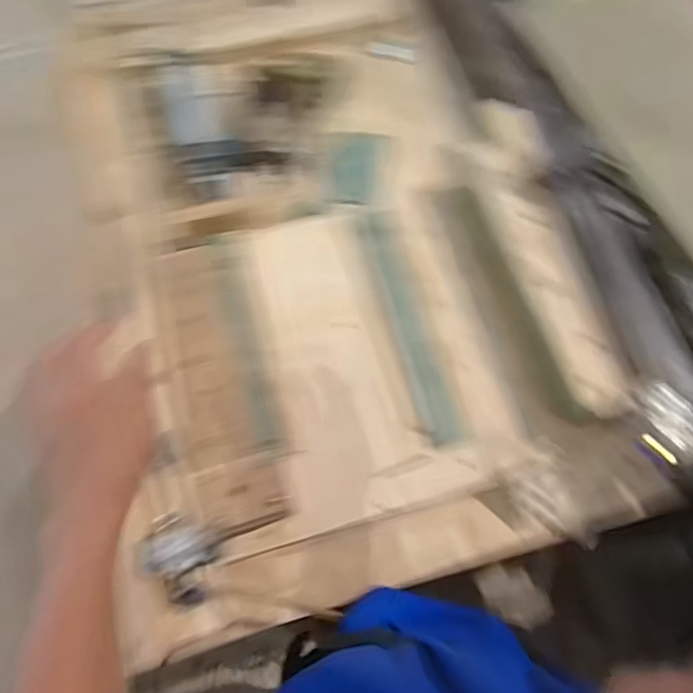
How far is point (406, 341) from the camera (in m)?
0.75
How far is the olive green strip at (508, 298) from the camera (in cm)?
74.5
